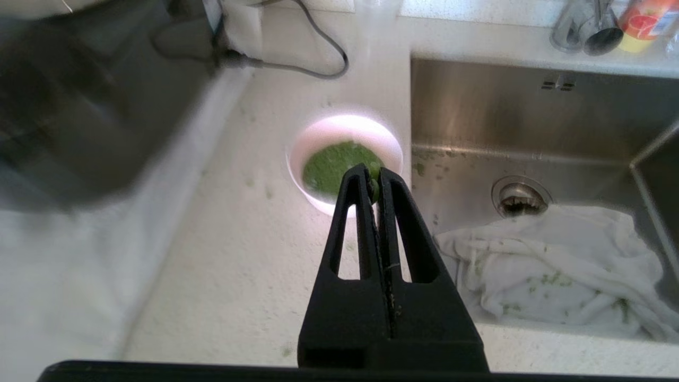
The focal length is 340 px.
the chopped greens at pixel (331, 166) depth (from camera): 41.6 cm
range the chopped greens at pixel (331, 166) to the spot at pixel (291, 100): 14.6 cm
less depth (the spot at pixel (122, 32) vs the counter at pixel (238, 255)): the spot at pixel (122, 32)
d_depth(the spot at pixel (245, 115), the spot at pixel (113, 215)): 9.6 cm
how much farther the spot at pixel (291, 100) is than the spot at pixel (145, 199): 10.1 cm
